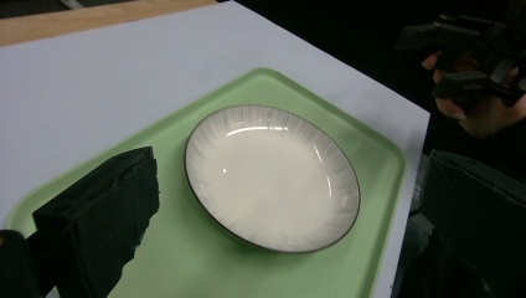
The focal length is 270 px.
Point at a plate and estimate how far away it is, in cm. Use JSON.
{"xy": [271, 175], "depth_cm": 30.2}
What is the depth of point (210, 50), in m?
0.451
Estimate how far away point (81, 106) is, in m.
0.292
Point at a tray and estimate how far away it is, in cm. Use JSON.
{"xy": [194, 262], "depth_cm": 21.6}
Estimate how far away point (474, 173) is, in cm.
6.8
